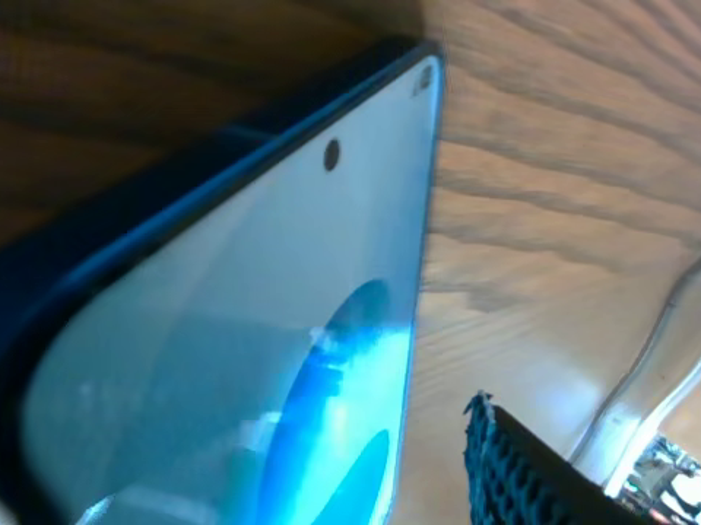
[request] Could you work out how far sideways the hand must move to line up with the phone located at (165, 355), in centimetres? A rough figure will do. Write numbers in words.
[reply] Left: two centimetres
[request] Seen from my wrist camera, is the phone above or below my line, and how far, in centimetres? A rough figure will do. Write numbers in words.
[reply] Up: four centimetres
